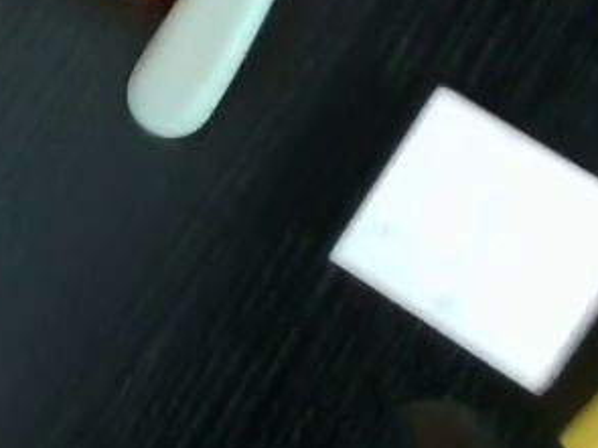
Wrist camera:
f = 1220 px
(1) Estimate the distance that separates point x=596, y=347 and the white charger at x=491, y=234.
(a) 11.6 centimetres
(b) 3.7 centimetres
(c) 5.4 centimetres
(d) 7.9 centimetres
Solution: b
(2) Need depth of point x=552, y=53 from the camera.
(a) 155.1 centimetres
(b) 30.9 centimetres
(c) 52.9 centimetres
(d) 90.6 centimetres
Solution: b
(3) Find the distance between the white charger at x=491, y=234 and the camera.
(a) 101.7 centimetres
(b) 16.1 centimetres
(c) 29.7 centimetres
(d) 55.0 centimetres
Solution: c
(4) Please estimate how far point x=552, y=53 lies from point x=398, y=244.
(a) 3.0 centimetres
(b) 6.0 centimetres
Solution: b
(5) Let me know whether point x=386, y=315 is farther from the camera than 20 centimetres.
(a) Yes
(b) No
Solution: a
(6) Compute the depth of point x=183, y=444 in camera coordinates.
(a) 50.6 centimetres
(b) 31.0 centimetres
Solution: b
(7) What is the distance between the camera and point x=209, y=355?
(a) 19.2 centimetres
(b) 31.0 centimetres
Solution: b
